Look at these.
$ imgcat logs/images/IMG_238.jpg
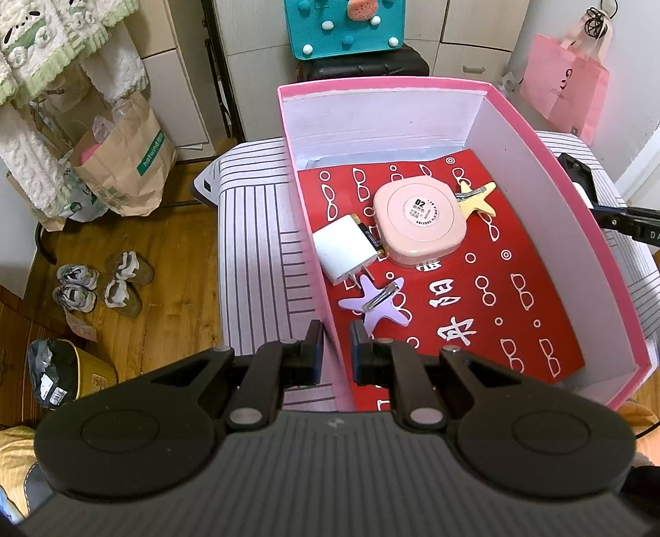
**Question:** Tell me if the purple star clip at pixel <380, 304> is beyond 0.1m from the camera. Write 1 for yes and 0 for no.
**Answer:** 1

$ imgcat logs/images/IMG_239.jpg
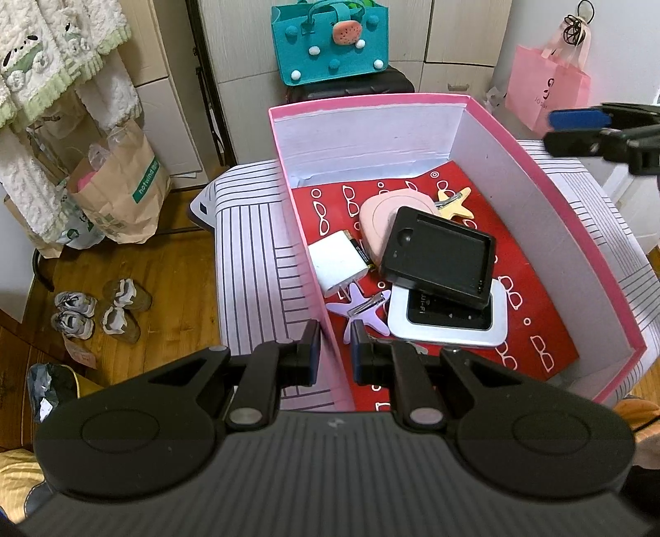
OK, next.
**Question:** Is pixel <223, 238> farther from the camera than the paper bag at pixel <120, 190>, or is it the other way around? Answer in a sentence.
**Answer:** The paper bag at pixel <120, 190> is further away.

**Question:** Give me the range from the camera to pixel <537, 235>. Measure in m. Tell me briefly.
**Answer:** Somewhere near 0.232m.

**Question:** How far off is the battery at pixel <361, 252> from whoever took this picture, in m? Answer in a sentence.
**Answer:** I'd say 0.267m.

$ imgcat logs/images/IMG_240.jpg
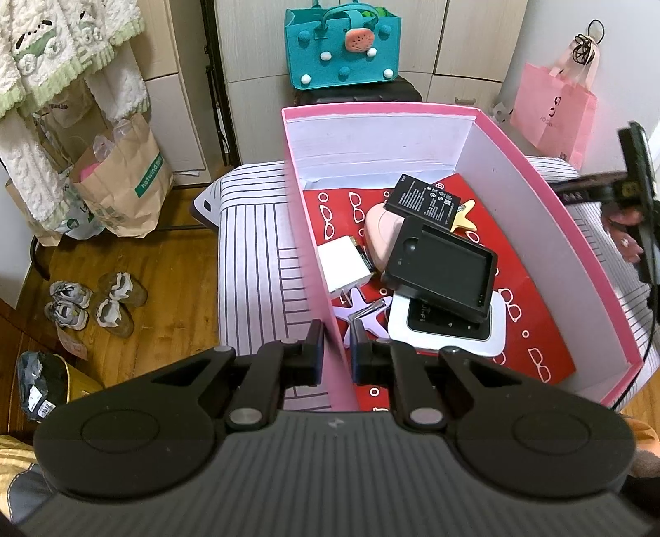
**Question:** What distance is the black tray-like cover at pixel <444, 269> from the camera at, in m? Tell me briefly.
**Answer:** Somewhere near 0.234m.

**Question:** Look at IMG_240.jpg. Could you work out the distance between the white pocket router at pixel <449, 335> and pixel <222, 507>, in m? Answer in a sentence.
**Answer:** The distance is about 0.217m.

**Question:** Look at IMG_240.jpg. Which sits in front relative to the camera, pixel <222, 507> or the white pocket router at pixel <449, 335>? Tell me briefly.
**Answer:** Pixel <222, 507>, by the look of it.

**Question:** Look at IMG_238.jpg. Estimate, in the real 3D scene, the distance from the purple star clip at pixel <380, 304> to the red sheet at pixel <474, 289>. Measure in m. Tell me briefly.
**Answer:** Looks like 0.083m.

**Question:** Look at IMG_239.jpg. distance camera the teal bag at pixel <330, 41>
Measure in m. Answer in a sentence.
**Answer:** It's about 0.641m away.

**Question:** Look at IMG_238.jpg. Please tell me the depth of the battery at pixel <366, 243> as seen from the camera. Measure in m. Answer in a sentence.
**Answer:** I'd say 0.247m.

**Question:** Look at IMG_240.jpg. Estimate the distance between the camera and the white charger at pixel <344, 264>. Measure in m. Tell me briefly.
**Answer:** Roughly 0.255m.

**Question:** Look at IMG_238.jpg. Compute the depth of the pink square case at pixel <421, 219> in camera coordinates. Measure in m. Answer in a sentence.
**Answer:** It's 0.247m away.

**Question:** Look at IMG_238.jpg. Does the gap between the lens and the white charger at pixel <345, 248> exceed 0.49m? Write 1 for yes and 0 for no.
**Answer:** 0

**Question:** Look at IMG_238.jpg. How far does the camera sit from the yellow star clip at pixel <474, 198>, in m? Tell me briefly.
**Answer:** Around 0.268m.

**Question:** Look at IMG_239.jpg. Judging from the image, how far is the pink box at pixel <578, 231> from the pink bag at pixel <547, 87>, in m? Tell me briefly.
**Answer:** 0.868m or so.

